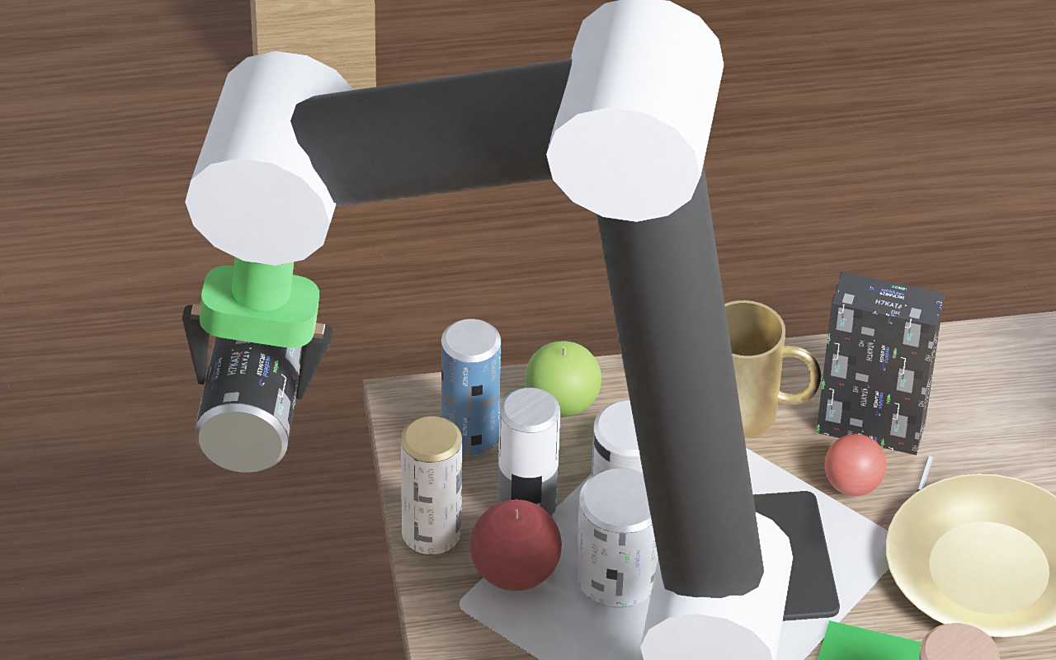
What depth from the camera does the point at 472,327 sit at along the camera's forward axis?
321.4 centimetres

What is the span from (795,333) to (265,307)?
61.48 inches

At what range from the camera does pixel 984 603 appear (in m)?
3.175

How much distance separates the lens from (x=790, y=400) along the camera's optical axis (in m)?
3.303

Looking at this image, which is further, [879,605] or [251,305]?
[879,605]

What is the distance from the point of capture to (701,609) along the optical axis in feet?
9.438

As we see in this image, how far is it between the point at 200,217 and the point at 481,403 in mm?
611

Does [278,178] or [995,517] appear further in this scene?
[995,517]

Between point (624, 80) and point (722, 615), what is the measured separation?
0.548 meters

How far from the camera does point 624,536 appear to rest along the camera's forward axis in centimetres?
309.2

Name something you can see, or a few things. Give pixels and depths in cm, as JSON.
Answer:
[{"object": "can", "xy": [472, 383], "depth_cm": 321.1}]

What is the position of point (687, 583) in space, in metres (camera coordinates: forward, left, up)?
(2.879, -0.128, -0.203)

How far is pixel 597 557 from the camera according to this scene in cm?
312.2

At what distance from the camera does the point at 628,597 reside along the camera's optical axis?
124.18 inches

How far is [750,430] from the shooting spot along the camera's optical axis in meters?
3.302

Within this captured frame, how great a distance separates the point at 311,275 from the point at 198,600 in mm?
511

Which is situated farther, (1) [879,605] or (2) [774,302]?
(2) [774,302]

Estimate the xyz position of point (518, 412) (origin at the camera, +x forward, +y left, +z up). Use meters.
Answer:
(3.144, 0.008, -0.072)
